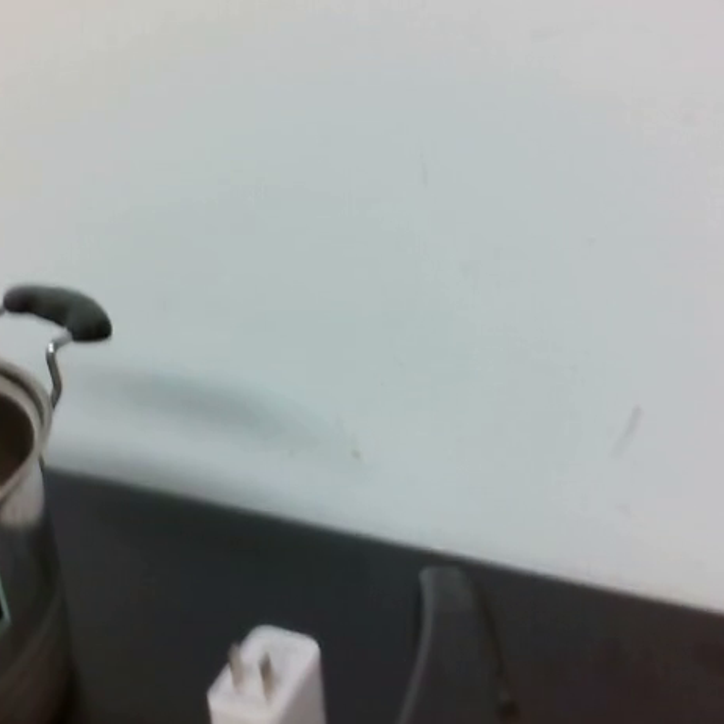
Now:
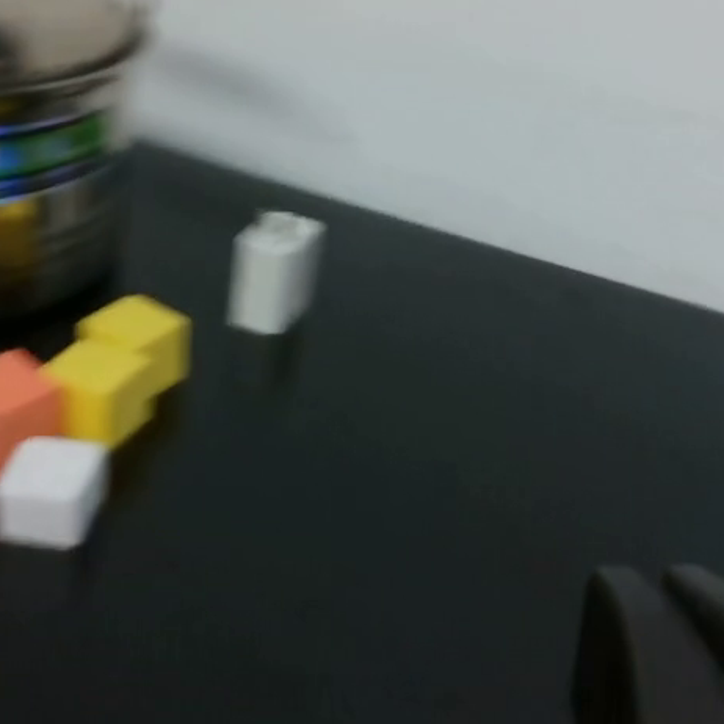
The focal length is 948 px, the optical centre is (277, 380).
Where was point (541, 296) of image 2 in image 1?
[681, 676]
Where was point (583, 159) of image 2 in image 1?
[701, 471]
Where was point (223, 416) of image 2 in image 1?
out of view
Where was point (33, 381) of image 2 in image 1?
out of view
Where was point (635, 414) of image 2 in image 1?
out of view
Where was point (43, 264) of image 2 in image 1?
out of view
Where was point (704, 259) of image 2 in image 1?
out of view
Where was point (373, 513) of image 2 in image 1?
out of view
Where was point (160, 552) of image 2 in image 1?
out of view
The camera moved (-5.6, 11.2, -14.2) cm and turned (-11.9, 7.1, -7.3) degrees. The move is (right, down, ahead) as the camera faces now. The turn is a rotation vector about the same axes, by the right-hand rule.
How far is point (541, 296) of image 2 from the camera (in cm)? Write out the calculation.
In image 1: (681, 676)
Lens distortion: small
Without the rotation = (681, 676) rotated by (11.9, -7.1, 7.3) degrees = (509, 500)
Parallax in y = 500 - 296 = 204 px
Pixels from centre = 500 - 380 = 120 px
Depth = (focal length × move down - pixels from centre × move ahead) / parallax = (948 × 11.2 - 120 × (-14.2)) / 204 = (10617.6 - (-1704)) / 204 = 12321.6 / 204 = 60.4 cm
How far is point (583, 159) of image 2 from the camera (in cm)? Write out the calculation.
In image 1: (701, 471)
Lens distortion: small
Without the rotation = (701, 471) rotated by (11.9, -7.1, 7.3) degrees = (564, 318)
Parallax in y = 318 - 159 = 159 px
Pixels from centre = 318 - 380 = -62 px
Depth = (focal length × move down - pixels from centre × move ahead) / parallax = (948 × 11.2 - (-62) × (-14.2)) / 159 = (10617.6 - 880.4) / 159 = 9737.2 / 159 = 61.2 cm
